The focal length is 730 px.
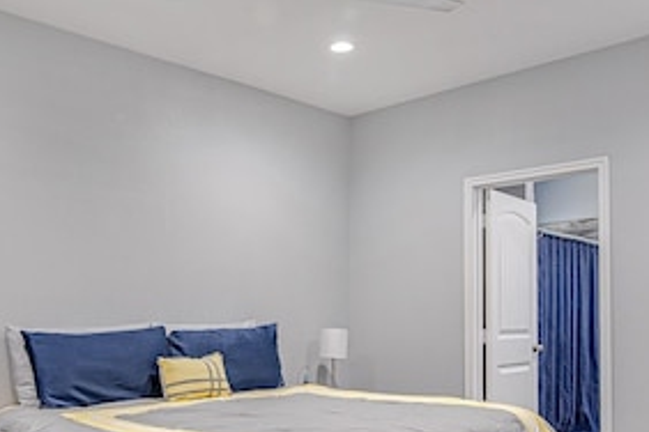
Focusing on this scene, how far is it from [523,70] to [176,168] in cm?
230

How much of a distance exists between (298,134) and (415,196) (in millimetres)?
974

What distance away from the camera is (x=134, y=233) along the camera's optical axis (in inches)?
169

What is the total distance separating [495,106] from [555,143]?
0.52 metres

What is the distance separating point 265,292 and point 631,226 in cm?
234

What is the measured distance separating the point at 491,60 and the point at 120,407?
3.04 m

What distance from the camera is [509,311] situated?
5171 mm

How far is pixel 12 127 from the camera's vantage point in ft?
12.4

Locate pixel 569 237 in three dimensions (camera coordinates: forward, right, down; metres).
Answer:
(7.07, 2.30, 0.24)

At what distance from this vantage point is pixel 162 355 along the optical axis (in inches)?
157

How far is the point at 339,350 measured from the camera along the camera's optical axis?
5.06 m

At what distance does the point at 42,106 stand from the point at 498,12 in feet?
8.06

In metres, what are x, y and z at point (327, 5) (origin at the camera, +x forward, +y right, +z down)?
(3.84, 0.01, -1.04)

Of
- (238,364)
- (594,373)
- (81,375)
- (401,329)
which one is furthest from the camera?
(594,373)

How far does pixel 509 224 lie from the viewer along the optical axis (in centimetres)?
531

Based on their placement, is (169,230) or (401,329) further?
(401,329)

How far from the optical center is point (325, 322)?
216 inches

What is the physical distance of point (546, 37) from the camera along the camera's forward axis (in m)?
4.36

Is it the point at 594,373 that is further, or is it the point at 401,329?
the point at 594,373

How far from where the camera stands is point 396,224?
5491 millimetres

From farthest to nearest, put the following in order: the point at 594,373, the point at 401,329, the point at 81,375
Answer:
the point at 594,373 → the point at 401,329 → the point at 81,375

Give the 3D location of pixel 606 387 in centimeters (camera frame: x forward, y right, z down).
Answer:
(425, 163, 101)

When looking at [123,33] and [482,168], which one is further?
[482,168]
